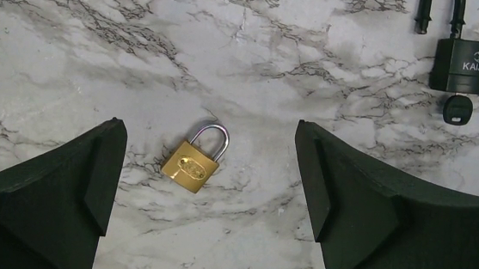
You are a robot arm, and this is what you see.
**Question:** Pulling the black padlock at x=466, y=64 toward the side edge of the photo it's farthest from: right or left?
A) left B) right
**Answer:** A)

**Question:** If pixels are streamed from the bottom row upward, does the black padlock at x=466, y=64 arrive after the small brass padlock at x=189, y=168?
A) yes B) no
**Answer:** A)

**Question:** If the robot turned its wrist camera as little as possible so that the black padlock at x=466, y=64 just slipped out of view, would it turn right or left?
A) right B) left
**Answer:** B)

